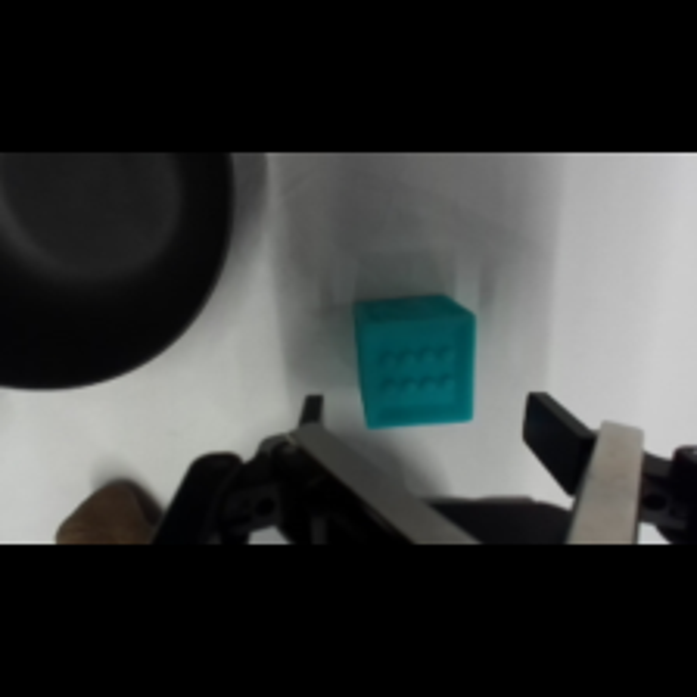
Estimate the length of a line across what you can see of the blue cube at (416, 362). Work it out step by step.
Physical size ~ 5.4 cm
Endpoints: (359, 362), (474, 362)
Size in pixels = 474 - 359 = 115 px
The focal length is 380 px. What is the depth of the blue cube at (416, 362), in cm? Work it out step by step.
Distance from the camera = focal length * physical size / size in pixels = 380 * 5.4 / 115 = 17.8 cm
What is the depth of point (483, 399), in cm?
23.6
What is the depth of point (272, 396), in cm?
23.1
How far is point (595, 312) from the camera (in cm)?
22.1
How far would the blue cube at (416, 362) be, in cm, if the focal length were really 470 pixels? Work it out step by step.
Distance from the camera = focal length * physical size / size in pixels = 470 * 5.4 / 115 = 22.1 cm
